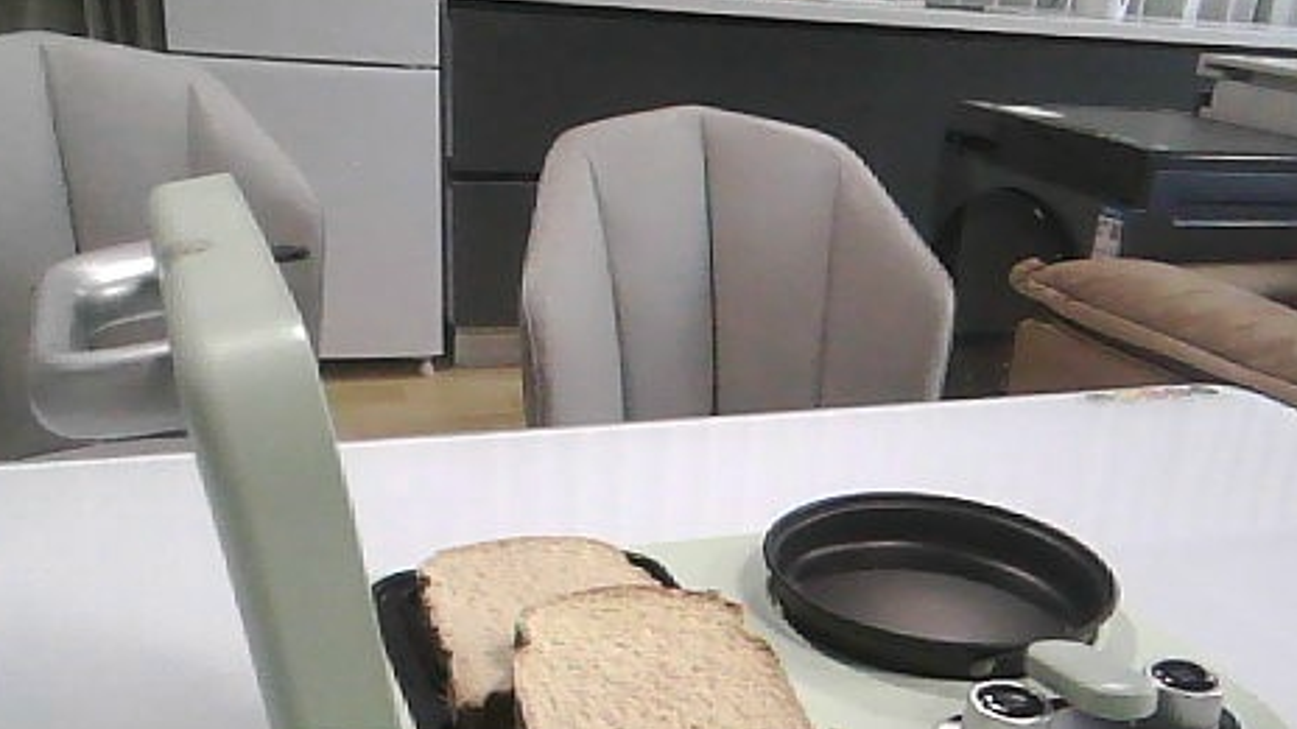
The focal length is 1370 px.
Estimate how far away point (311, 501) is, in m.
0.323
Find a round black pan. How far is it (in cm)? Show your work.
Pixel: (918, 585)
Edge pixels: (767, 565), (1113, 608)
Size in the image = sqrt((1113 - 767)^2 + (608 - 565)^2) = 349 px
Physical size ≈ 16.1 cm
Depth = focal length * physical size / size in the image = 1370 * 16.1 / 349 = 63.2 cm
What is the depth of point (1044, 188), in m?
2.334
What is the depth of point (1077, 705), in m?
0.503
